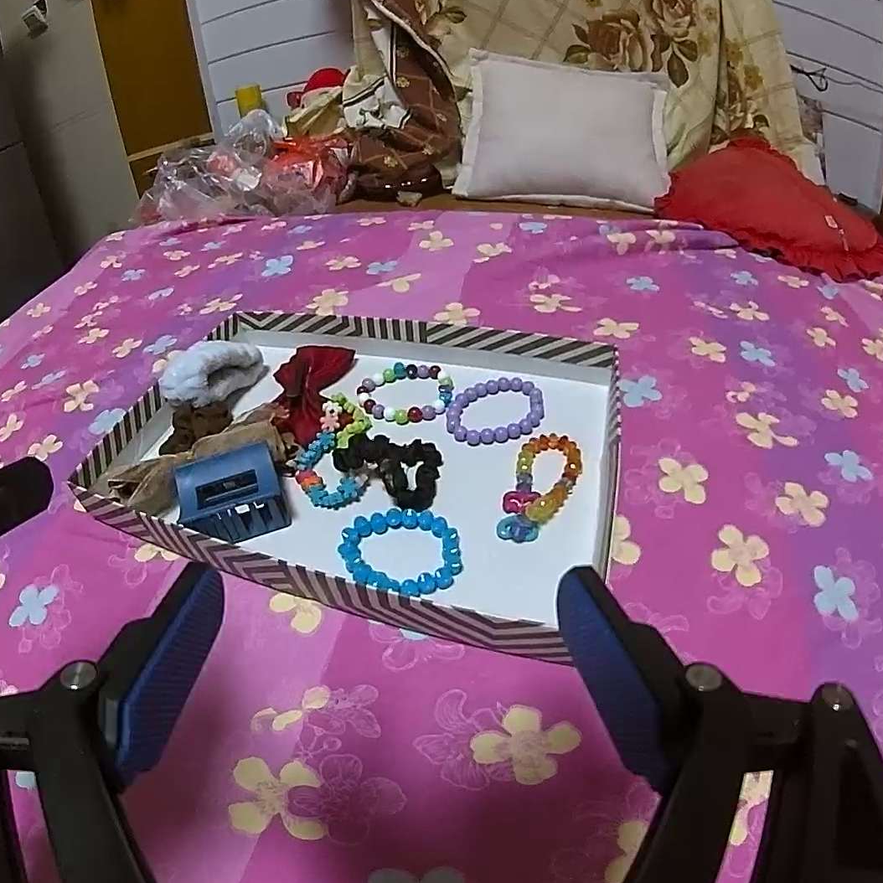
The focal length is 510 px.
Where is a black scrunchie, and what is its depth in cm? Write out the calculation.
Location: (388, 459)
Endpoints: (334, 465), (438, 477)
Apparent span = √((438 - 334)² + (477 - 465)²) = 105 px
True span ≈ 6.2 cm
Depth = focal length × true span / apparent span = 510 × 6.2 / 105 = 30.1 cm
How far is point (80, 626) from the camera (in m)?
0.255
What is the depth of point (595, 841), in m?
0.146
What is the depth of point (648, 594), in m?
0.231
